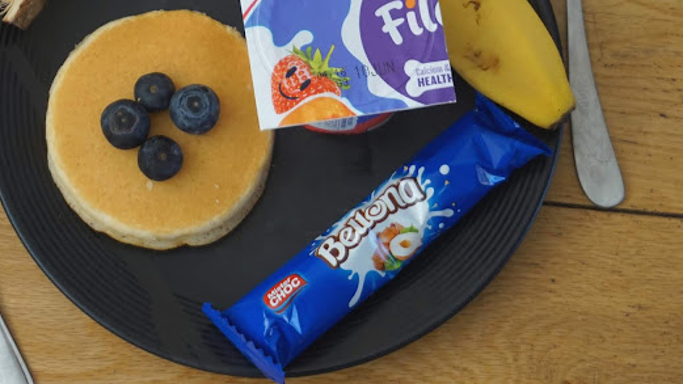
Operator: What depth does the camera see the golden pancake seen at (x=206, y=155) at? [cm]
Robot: I'd estimate 36.8 centimeters.
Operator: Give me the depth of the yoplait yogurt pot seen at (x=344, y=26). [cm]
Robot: Maybe 32.6 centimeters.
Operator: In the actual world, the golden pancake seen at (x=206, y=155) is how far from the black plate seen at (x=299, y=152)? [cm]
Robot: Around 3.1 centimeters, point to point.
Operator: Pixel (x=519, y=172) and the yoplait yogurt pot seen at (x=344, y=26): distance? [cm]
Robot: Somewhere around 8.5 centimeters.
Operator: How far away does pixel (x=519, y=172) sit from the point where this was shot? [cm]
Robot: Looks like 36.5 centimeters.
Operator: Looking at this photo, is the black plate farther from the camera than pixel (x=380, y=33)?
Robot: yes
